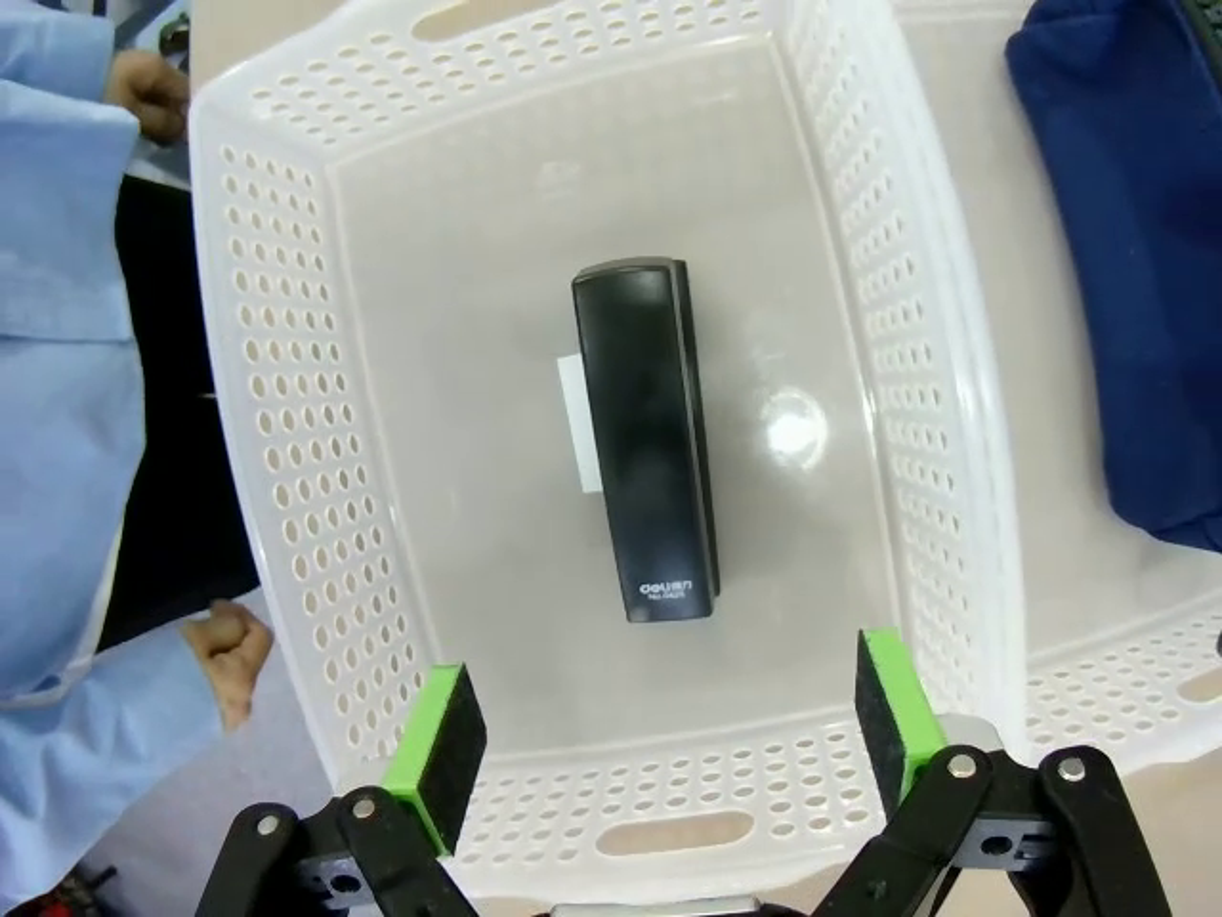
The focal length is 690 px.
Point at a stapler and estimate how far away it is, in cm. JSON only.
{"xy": [648, 465], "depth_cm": 20.1}
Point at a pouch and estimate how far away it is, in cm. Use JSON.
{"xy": [1137, 251], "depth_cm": 18.0}
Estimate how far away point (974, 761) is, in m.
0.088
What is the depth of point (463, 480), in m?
0.257
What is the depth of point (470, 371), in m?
0.252
